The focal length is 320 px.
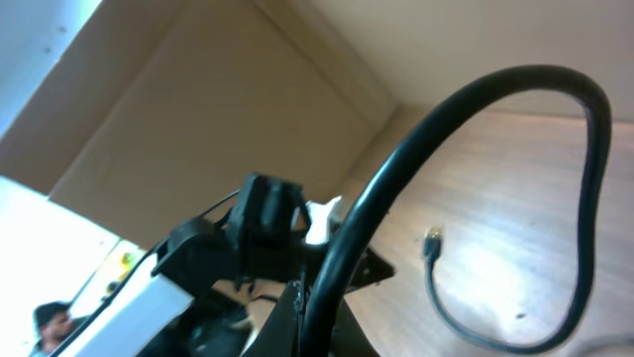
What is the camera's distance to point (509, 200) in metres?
0.568

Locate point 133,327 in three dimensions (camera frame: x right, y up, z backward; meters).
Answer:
(-0.175, -0.145, -0.308)

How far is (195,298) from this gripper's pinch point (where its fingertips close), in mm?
278

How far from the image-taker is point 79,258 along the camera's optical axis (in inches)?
87.51

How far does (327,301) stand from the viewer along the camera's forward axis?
0.067 m

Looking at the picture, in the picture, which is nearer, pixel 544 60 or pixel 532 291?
pixel 532 291

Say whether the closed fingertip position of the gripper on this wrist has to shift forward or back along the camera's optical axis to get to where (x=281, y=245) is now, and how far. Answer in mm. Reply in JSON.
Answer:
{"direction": "forward", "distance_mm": 278}

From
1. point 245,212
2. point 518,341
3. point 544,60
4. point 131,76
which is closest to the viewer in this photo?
point 245,212

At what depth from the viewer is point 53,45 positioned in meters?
1.706

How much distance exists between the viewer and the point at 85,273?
2.254 meters

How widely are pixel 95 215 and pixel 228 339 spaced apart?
62.97 inches

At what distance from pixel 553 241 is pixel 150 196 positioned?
2.737 feet

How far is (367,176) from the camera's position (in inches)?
36.27

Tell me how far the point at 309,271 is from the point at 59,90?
0.682 metres

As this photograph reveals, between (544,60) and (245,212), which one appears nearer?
(245,212)

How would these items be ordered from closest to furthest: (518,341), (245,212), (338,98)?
1. (245,212)
2. (518,341)
3. (338,98)

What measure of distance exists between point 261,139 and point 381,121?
38.6 cm

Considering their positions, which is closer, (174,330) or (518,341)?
(518,341)

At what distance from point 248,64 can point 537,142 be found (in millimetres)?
663

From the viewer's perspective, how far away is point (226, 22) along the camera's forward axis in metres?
0.775

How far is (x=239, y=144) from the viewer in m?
0.854

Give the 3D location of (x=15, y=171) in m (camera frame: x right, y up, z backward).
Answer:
(-0.643, 0.014, -0.686)

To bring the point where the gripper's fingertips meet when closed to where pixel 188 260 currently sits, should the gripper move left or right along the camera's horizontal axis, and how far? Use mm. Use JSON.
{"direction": "left", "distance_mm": 124}

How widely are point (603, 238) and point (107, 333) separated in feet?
2.012

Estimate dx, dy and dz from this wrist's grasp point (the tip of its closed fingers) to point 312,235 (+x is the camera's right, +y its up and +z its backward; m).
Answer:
(-0.002, -0.044, -0.341)

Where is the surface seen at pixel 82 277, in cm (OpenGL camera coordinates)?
(-163.5, -70.4, -225.0)

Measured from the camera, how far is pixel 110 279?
2.264 m
